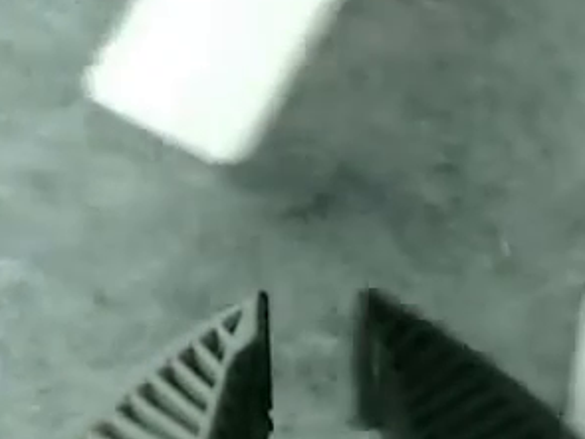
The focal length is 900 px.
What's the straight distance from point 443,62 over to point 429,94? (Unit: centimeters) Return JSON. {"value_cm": 0.5}
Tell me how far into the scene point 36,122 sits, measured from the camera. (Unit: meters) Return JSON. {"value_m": 0.138}
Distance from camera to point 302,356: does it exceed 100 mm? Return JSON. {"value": true}
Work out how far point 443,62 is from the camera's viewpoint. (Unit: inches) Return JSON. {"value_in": 5.4}
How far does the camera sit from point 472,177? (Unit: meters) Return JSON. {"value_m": 0.141}
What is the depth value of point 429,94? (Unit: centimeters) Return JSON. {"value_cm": 13.8}
